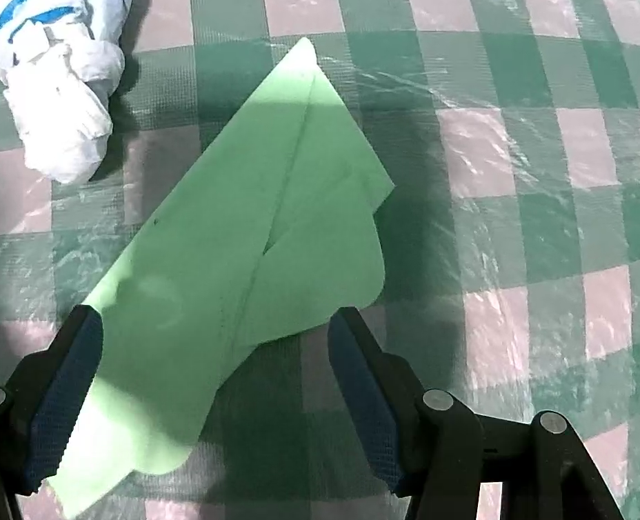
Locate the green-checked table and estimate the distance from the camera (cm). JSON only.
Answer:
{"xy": [543, 93], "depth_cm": 15.5}

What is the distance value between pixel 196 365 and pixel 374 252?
2.84 inches

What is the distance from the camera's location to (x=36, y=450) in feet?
0.196

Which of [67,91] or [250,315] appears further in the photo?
[250,315]

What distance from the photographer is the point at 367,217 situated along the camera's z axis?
0.147 m

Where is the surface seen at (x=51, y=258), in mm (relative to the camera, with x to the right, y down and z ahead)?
(-98, 1, 134)

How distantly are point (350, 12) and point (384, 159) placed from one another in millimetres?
61

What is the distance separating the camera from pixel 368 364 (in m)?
0.095

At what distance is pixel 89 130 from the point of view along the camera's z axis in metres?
0.110

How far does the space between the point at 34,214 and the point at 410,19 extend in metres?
0.168

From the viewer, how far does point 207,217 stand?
0.466ft

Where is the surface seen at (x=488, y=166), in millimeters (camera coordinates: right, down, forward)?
(67, -33, 153)

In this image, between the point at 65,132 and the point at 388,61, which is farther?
the point at 388,61

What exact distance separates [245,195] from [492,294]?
0.098 meters

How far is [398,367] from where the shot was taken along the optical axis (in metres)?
0.095

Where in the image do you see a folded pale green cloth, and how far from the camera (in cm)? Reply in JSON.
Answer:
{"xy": [234, 259], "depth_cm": 14.2}

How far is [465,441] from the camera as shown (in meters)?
0.073

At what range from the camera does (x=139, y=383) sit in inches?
5.31

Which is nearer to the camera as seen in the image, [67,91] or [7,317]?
[67,91]
